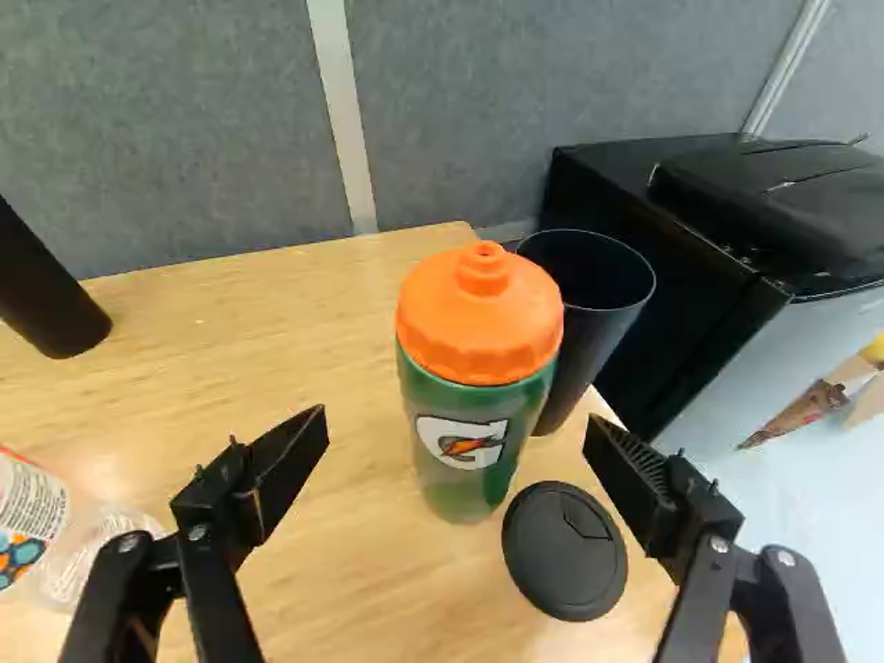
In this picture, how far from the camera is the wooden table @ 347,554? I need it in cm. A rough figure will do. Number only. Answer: 23
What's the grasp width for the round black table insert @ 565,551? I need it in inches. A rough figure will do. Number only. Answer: 4
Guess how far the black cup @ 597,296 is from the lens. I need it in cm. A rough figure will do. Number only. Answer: 25
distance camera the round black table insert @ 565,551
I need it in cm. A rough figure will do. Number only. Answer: 24
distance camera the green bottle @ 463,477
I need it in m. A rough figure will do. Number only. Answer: 0.18
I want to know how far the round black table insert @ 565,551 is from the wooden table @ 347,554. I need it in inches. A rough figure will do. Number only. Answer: 6
